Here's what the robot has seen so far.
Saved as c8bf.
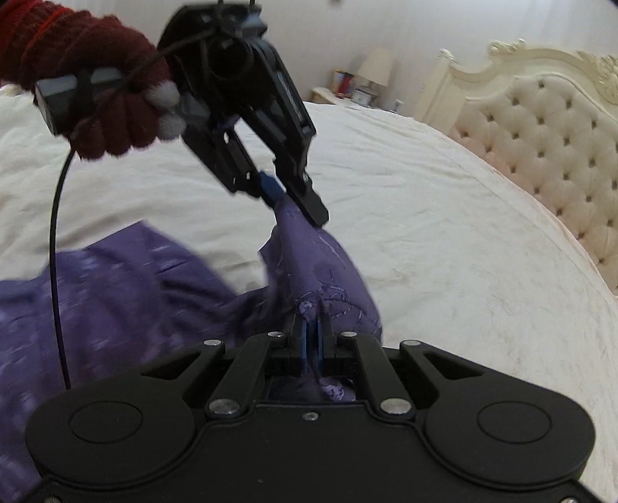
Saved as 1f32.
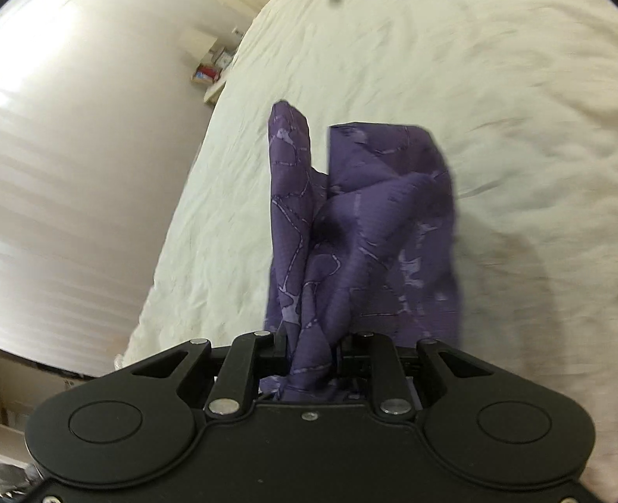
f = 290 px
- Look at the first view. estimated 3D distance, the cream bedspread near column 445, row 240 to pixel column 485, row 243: 0.16 m
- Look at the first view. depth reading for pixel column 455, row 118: 1.15 m
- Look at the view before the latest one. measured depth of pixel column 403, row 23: 1.21 m
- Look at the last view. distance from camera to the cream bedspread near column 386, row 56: 0.42 m
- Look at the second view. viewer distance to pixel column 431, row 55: 0.35 m
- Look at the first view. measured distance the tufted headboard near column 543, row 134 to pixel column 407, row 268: 1.08 m
